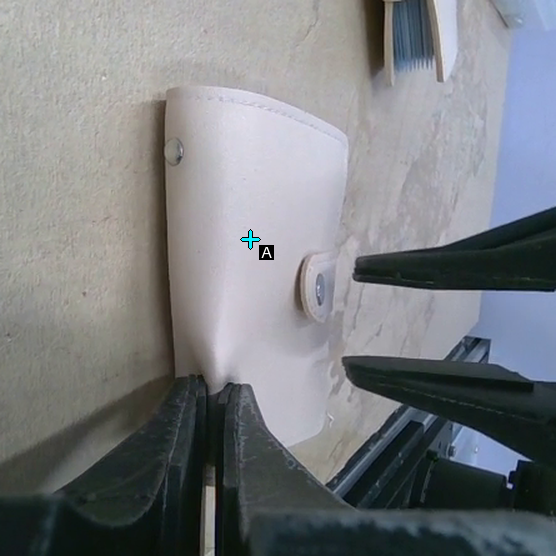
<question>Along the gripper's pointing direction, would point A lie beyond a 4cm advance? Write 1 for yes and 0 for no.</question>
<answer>0</answer>
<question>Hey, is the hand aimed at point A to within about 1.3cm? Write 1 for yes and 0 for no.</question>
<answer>0</answer>
